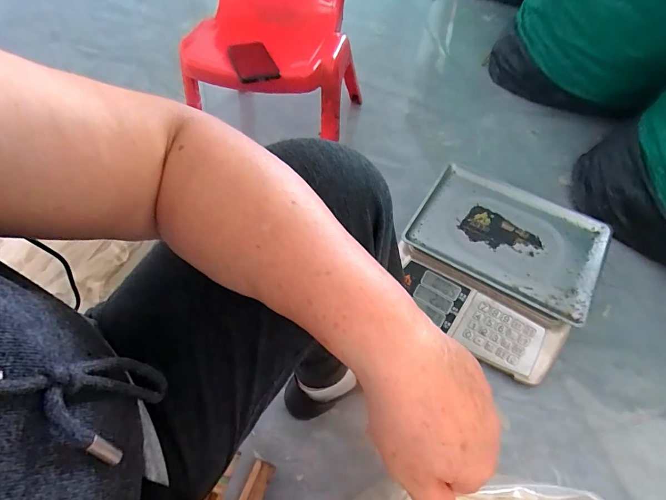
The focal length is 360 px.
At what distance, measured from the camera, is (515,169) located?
90.8cm

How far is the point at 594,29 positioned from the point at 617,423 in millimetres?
887

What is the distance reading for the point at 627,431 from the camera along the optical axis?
0.615 m

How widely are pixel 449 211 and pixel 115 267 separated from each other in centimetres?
66.4

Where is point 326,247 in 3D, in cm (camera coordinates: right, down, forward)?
(-0.4, -0.1, 20.0)

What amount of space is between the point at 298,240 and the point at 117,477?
0.146 meters

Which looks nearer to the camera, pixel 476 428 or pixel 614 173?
pixel 476 428

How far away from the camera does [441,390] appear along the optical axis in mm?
181

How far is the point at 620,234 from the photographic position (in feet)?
2.563

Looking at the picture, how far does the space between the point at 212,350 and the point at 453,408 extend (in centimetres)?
20.2

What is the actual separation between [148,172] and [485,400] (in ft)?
0.796

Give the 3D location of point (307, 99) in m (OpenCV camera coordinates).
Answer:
(-0.066, -0.395, 0.939)

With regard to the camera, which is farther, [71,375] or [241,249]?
[241,249]

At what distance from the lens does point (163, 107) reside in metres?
0.238

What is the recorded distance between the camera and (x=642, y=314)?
0.725m

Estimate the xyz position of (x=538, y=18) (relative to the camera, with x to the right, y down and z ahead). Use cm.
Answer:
(54.7, -61.8, 95.2)

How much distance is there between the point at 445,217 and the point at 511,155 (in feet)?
1.260

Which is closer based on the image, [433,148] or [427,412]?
[427,412]

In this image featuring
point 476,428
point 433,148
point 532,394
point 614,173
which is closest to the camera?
point 476,428

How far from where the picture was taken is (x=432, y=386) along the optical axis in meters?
0.179

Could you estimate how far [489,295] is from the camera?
0.659 metres

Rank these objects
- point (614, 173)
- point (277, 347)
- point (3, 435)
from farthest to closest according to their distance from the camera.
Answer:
1. point (614, 173)
2. point (277, 347)
3. point (3, 435)

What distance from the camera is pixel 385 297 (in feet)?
0.614
